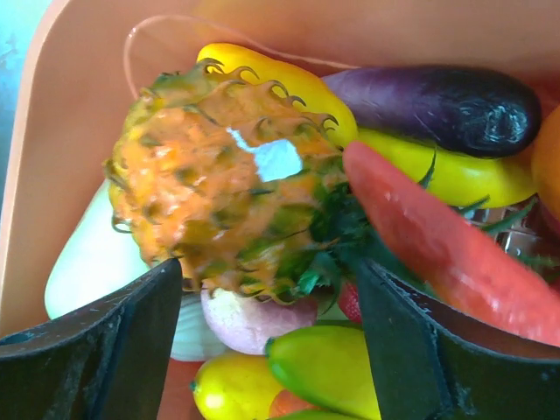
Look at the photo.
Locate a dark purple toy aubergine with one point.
(442, 105)
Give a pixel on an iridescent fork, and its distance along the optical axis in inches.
No iridescent fork in view, so I can't say.
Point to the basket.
(52, 140)
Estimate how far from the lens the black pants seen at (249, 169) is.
I'd need a view that shows the black pants, and this one doesn't.
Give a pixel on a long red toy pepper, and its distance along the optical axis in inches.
(442, 254), 4.8 inches
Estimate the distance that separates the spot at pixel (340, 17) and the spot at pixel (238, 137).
~3.9 inches
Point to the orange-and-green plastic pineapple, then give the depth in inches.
(206, 192), 4.9 inches
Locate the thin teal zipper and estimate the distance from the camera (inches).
The camera can't see the thin teal zipper from here.
